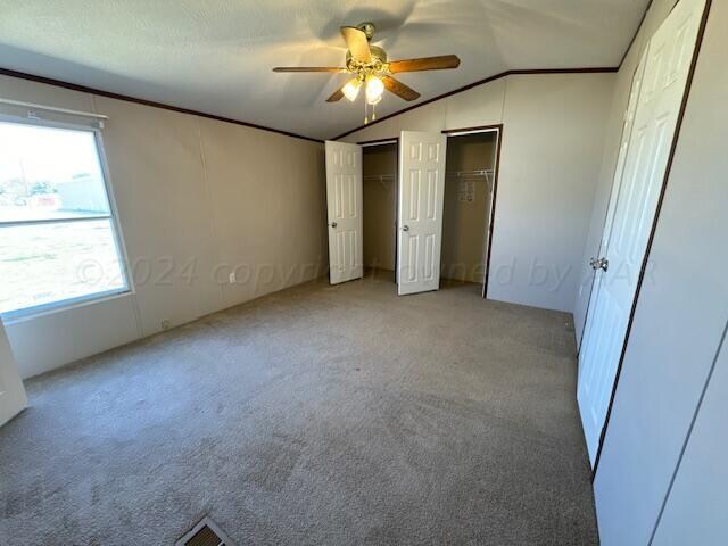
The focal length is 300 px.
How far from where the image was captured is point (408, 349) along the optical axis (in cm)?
277

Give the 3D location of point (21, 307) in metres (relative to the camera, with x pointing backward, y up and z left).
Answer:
(-2.34, -0.27, 2.66)

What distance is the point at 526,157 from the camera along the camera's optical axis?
3463 millimetres

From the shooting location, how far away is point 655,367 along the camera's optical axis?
100cm

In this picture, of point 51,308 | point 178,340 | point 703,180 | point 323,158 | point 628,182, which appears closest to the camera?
point 703,180

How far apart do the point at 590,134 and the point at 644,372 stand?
3.01 metres

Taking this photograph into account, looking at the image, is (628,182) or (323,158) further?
(323,158)

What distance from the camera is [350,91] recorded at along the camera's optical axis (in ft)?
7.86

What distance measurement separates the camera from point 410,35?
2.40 metres

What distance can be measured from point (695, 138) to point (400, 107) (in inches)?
143

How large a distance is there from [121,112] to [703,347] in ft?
12.7

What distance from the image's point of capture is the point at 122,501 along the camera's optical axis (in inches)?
56.2

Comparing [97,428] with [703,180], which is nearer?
[703,180]

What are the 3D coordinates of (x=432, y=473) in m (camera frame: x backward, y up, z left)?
(-1.55, -1.03, -0.35)

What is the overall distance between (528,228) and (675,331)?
294cm

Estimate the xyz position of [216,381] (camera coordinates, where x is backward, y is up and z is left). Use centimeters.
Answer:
(-233, -84, 114)

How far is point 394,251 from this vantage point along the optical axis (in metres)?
5.39

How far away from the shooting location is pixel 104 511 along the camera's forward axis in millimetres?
1384

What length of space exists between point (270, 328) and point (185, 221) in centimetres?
147

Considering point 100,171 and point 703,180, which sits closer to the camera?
point 703,180

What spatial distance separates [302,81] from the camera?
2.92 m

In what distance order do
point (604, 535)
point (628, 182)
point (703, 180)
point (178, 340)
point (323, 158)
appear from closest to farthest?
point (703, 180) → point (604, 535) → point (628, 182) → point (178, 340) → point (323, 158)

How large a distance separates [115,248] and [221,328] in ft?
3.95
